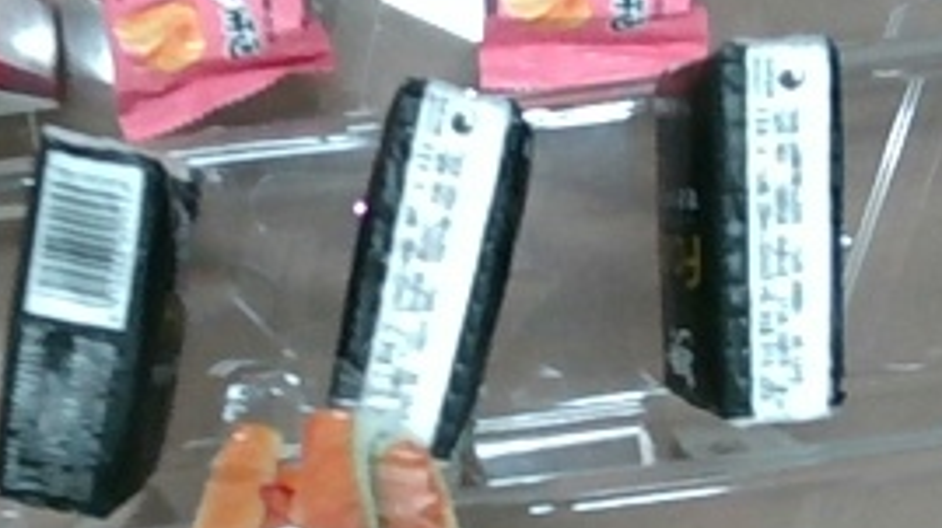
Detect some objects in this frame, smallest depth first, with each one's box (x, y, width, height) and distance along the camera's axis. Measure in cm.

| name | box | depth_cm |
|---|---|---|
| black wrapped snack | [658, 38, 186, 385] | 25.8 |
| black wrapped snack | [329, 80, 203, 378] | 26.2 |

